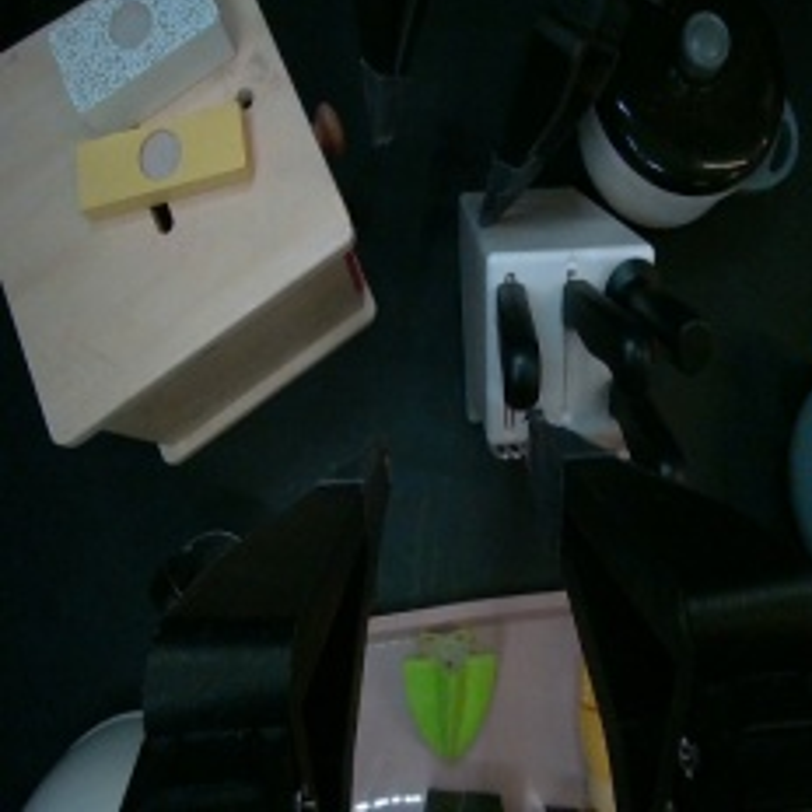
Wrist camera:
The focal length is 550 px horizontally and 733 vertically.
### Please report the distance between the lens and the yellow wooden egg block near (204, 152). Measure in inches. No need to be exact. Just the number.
9

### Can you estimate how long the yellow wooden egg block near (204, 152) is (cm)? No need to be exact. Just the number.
7

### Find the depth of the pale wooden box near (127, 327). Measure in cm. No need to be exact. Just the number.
24

